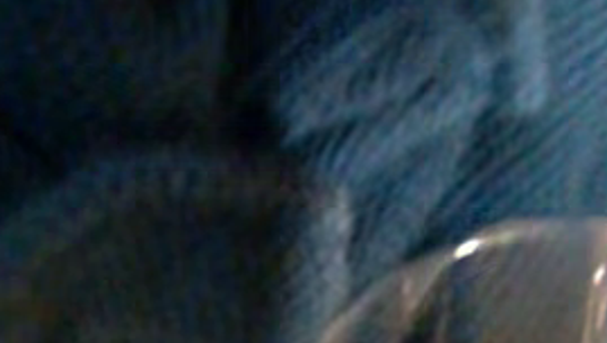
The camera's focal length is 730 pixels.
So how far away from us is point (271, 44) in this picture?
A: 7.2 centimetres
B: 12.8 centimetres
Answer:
A
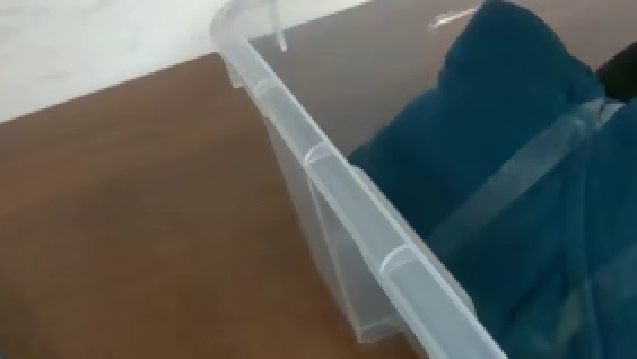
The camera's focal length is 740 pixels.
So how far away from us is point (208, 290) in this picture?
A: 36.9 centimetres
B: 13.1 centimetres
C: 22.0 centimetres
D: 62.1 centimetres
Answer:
A
